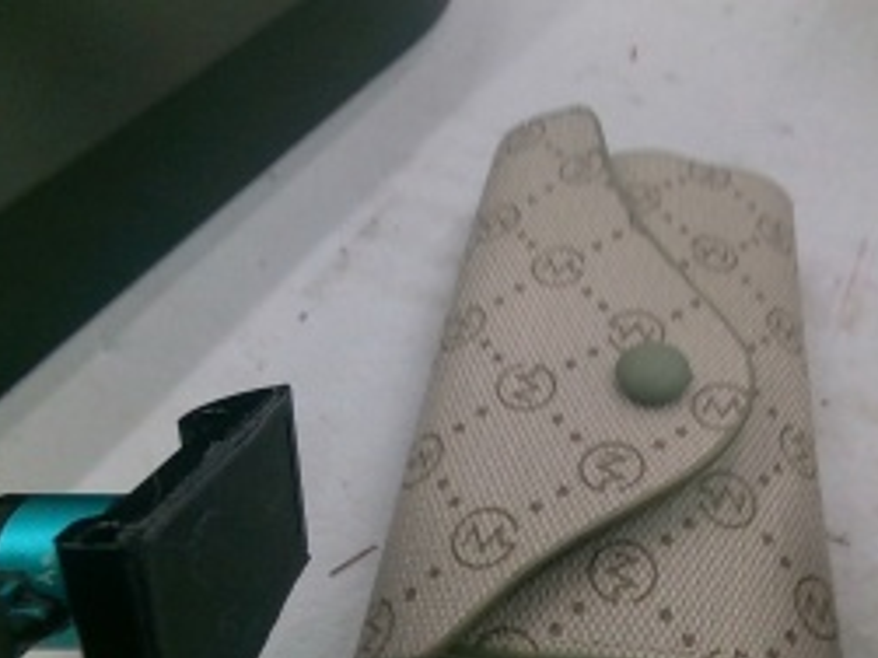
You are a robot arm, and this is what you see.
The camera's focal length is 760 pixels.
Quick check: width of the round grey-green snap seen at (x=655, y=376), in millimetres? 10 millimetres.
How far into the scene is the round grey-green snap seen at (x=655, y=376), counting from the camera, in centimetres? 10.7 centimetres.
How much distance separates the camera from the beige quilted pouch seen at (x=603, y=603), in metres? 0.094 metres.
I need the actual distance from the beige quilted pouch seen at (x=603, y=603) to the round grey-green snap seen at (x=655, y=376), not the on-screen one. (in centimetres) 3.3 centimetres.
